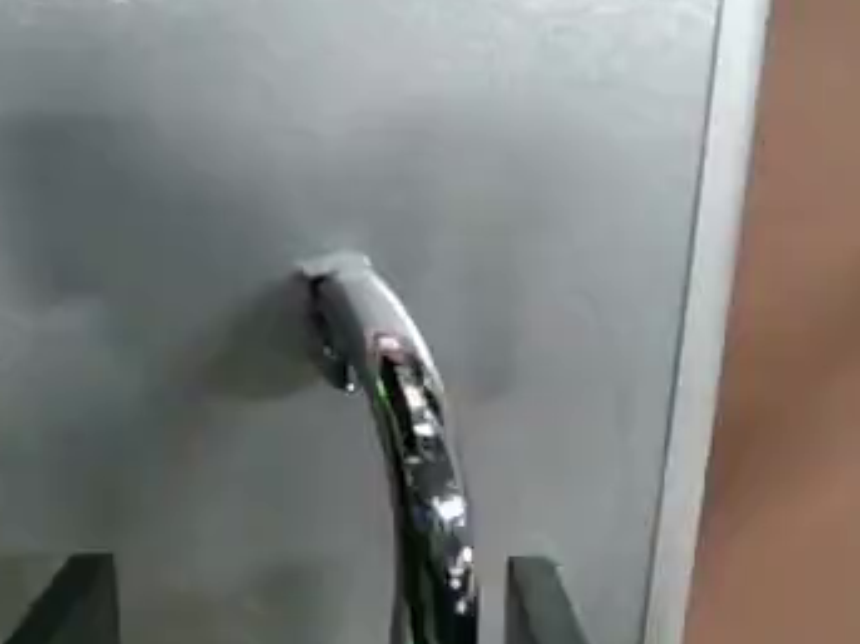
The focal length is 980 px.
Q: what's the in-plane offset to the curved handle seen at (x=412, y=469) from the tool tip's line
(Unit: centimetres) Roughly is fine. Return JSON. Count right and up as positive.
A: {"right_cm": 1, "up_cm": 3}
